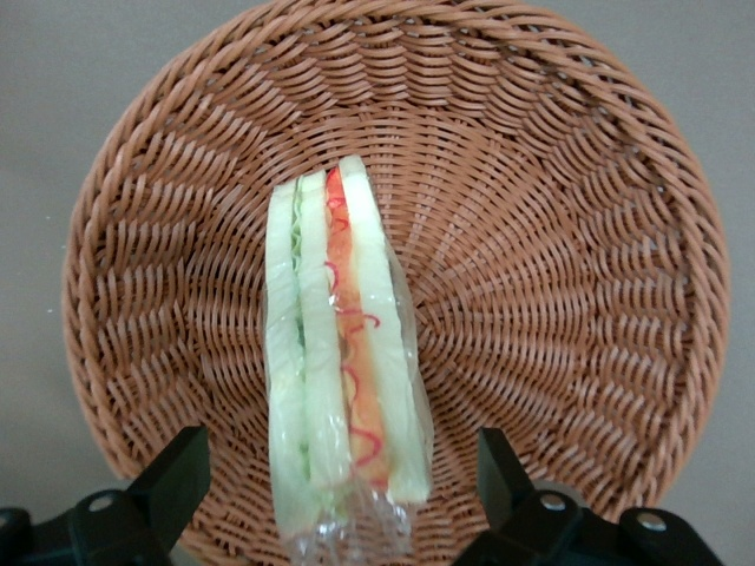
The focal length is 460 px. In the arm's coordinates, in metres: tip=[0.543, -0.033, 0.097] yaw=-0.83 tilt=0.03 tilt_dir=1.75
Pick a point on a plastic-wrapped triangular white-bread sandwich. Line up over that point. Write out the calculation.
Plastic-wrapped triangular white-bread sandwich: pixel (342, 367)
Going straight down, the gripper lands at: (346, 435)
Offset right in the image: about 0.000 m
Offset up in the image: about 0.028 m
Image right, in the arm's axes = (cos(yaw), sin(yaw)) = (cos(-0.83), sin(-0.83)) = (0.675, -0.738)
Image up, in the arm's axes = (-sin(yaw), cos(yaw)) = (0.738, 0.675)
Move = offset right * image right + offset up * image up = 0.000 * (0.675, -0.738) + 0.028 * (0.738, 0.675) = (0.021, 0.019) m
New position = tip + move = (0.543, -0.033) + (0.021, 0.019) = (0.564, -0.014) m
Length of the move = sqrt(0.021^2 + 0.019^2) = 0.028 m
Lined up already (within 0.02 m)? 0.028 >= 0.02, so no
